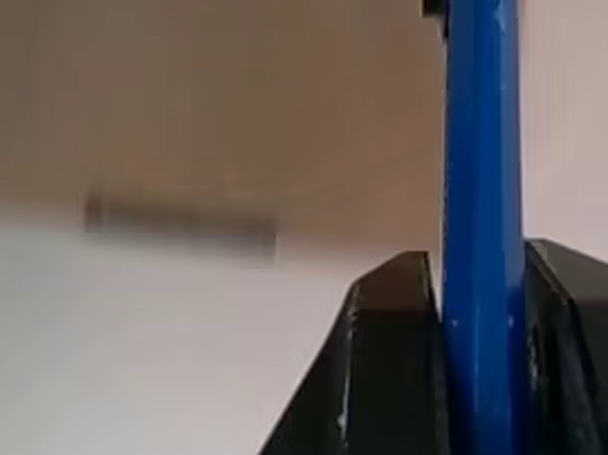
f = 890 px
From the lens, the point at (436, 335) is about 0.07 m away.
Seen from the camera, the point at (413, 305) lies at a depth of 0.08 m.
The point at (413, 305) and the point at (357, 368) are 0.01 m apart.
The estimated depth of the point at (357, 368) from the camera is 0.07 m.
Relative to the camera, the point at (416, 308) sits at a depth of 0.07 m.
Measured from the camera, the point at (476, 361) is 0.07 m away.
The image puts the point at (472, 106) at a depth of 0.08 m.
